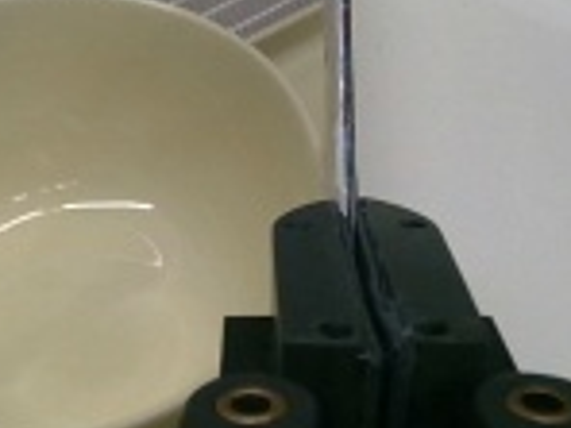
Query: What is the depth separation between point (399, 418) and point (518, 9), the farther of the two? Round it.
Result: approximately 5 inches
Query: Could you estimate how far point (140, 298) is from the camera? Round it.
Result: approximately 9 inches
Query: Depth to point (67, 291), please. Round it.
Result: approximately 9 inches
Query: At what distance from the camera does point (163, 44) appear? Round it.
Result: approximately 8 inches
Query: Let me know the depth of point (221, 221). Round it.
Result: approximately 9 inches
Query: Give me the depth of point (55, 352). Round it.
Result: approximately 8 inches
